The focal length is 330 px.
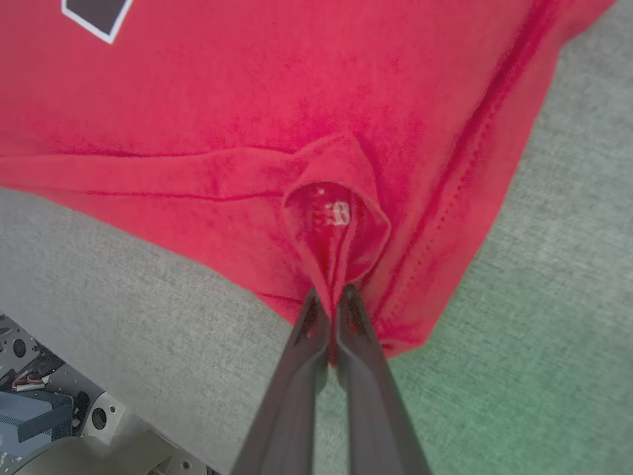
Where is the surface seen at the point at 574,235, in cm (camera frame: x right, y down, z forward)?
(6.8, -0.1, 8.3)

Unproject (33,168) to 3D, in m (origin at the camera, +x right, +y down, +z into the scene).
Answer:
(-0.111, -0.027, 0.128)

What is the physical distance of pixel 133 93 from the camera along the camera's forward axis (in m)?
0.115

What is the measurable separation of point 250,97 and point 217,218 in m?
0.040

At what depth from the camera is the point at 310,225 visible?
0.094 m

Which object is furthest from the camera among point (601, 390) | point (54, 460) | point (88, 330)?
point (54, 460)

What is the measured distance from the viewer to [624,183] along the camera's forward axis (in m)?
0.079

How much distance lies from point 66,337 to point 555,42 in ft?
0.699

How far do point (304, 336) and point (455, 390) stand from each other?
0.053 meters

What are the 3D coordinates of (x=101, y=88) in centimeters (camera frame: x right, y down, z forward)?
(-7.8, -5.4, 11.8)

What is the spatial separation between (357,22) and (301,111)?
0.094ft

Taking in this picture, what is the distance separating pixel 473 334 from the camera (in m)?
0.093

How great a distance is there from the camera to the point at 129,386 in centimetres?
14.2

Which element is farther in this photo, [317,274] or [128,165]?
[128,165]

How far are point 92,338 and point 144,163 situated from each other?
87 mm

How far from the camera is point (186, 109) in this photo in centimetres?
10.9

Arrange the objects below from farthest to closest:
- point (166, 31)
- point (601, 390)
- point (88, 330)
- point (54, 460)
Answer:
point (54, 460)
point (88, 330)
point (166, 31)
point (601, 390)

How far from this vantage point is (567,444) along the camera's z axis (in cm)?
8.7

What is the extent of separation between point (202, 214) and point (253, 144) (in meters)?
0.029

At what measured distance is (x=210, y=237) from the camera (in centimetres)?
10.9

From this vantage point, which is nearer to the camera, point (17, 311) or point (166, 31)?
point (166, 31)

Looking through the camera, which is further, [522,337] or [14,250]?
[14,250]

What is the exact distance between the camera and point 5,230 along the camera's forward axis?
0.510 feet
